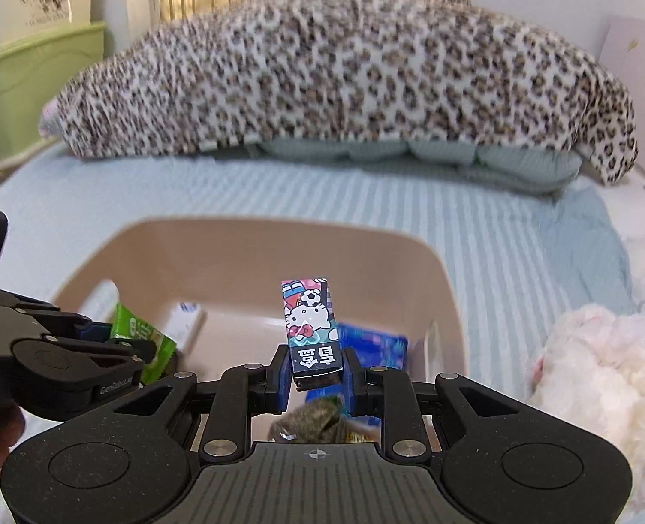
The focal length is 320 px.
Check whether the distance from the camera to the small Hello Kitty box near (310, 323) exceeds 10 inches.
No.
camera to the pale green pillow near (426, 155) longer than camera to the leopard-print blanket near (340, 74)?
Yes.
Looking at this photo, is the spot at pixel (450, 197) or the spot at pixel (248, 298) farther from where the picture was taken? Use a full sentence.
Looking at the spot at pixel (450, 197) and the spot at pixel (248, 298), the one further back is the spot at pixel (450, 197).
